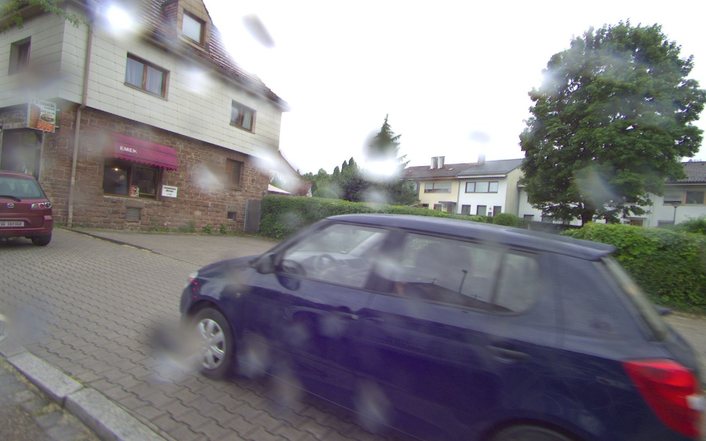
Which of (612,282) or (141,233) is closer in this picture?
(612,282)

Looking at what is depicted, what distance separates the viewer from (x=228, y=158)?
55.9ft

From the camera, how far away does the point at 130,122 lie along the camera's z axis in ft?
42.5

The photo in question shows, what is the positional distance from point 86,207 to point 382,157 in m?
21.6

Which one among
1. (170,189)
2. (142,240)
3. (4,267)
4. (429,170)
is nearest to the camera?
(4,267)

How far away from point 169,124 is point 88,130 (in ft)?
8.99

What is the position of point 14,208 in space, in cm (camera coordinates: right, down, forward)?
(-669, -42, 713)

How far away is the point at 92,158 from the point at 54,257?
6.16 metres

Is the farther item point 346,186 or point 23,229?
point 346,186

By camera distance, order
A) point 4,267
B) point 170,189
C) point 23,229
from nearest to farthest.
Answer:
point 4,267 < point 23,229 < point 170,189

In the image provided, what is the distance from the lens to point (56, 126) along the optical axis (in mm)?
11185

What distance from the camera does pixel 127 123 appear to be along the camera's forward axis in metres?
12.9

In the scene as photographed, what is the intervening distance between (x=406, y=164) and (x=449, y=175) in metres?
16.4

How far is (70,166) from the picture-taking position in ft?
37.7

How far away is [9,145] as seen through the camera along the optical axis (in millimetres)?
13493

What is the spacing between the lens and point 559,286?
1.78 meters

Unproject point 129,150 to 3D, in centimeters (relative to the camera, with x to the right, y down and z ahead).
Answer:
(-763, -261, 1231)

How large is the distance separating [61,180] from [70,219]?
47.2 inches

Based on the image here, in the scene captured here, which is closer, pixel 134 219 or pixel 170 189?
pixel 134 219

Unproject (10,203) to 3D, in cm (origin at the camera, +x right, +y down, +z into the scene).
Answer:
(-673, -51, 708)

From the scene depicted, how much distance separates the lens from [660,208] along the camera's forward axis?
33.1 meters

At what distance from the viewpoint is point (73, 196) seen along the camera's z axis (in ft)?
37.7

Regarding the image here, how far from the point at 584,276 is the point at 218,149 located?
16.7 metres
